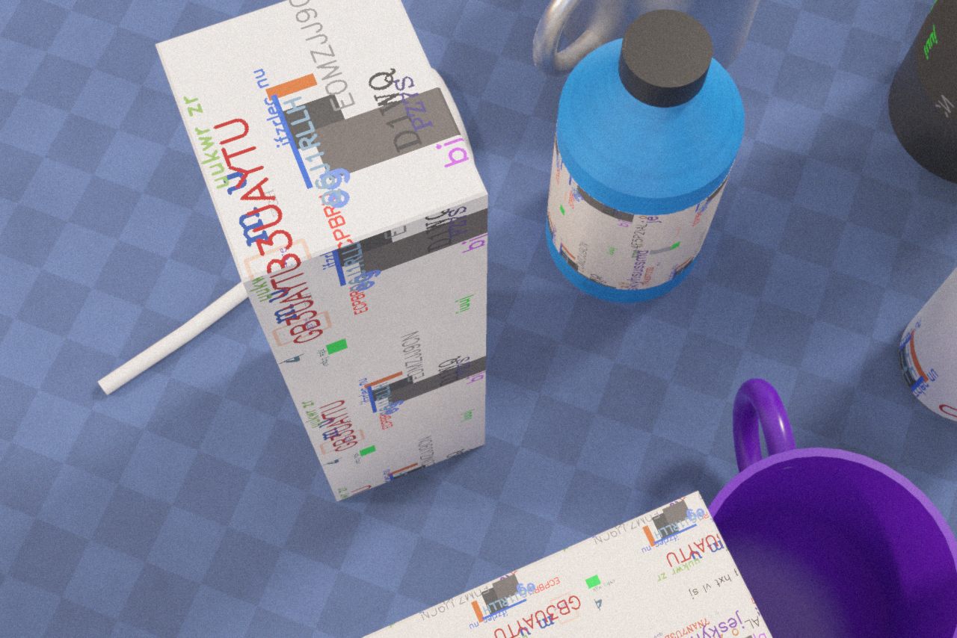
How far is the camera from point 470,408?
0.485m

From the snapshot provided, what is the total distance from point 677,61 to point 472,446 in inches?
7.07

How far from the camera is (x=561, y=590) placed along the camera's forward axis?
351 mm

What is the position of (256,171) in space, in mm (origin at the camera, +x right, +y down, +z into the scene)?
(-55, -36, 328)

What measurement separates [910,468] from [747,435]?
7.7 centimetres

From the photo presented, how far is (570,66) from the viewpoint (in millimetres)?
570

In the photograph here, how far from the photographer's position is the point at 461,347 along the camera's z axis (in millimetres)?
421

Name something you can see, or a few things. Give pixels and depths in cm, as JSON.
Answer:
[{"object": "bottle", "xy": [641, 158], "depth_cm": 46.0}]

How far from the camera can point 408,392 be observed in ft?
1.448

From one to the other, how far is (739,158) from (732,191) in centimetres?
1.7

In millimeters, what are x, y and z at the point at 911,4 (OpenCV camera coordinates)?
(199, -145, 614)

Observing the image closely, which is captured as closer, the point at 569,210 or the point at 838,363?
the point at 569,210

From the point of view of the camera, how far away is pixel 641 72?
43.5 centimetres

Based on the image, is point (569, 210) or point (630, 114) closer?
point (630, 114)

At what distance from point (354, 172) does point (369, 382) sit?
10.5 centimetres

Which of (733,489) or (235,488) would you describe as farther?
(235,488)

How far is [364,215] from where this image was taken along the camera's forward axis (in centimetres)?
32.4

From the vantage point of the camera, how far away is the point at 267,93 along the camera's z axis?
0.336 metres
